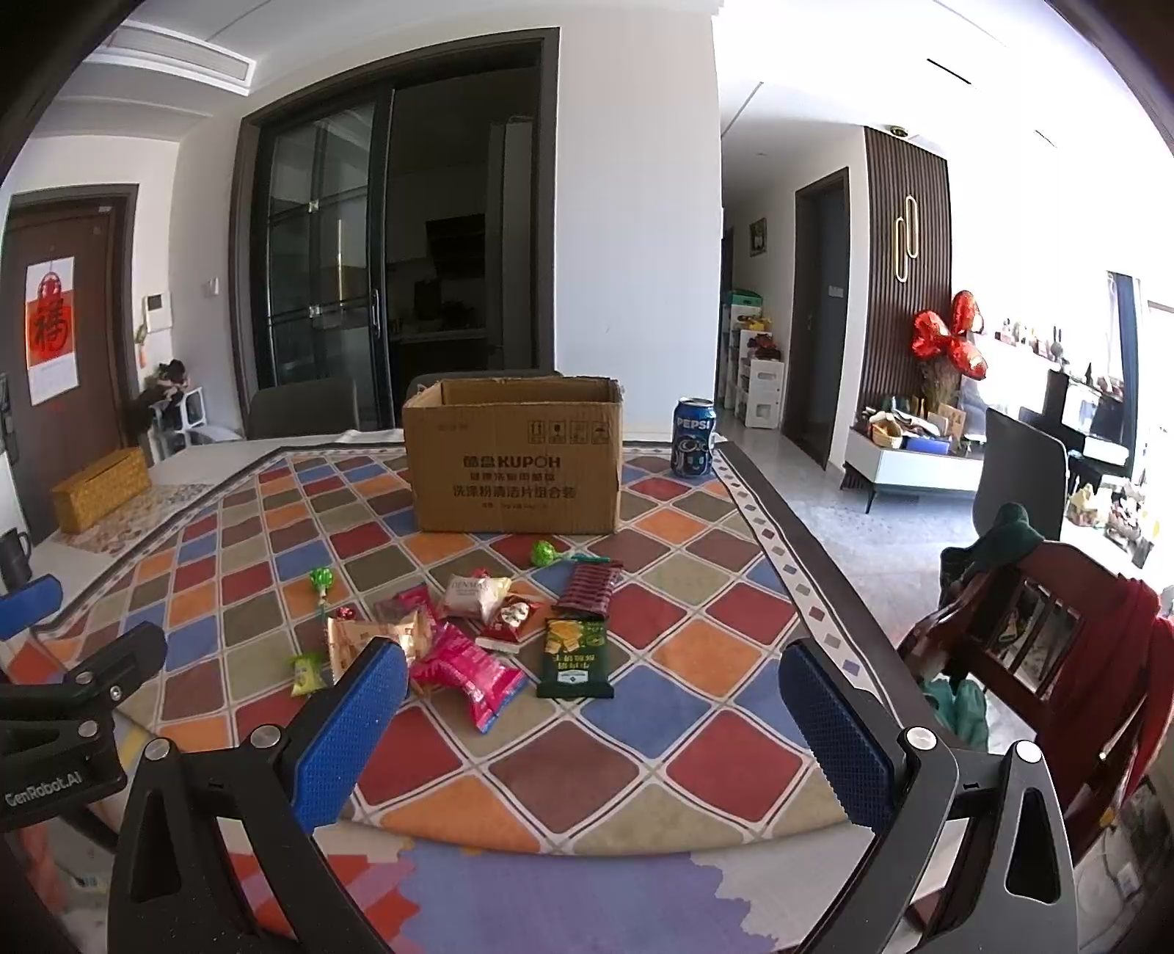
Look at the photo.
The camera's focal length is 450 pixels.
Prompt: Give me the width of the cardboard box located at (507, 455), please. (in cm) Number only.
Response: 22.7

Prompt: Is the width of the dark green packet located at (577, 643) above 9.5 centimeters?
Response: No.

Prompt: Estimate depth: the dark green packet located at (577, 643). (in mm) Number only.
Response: 328

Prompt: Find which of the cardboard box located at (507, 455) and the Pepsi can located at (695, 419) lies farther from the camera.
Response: Pepsi can

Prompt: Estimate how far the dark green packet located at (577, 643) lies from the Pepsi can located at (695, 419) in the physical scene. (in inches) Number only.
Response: 15.8

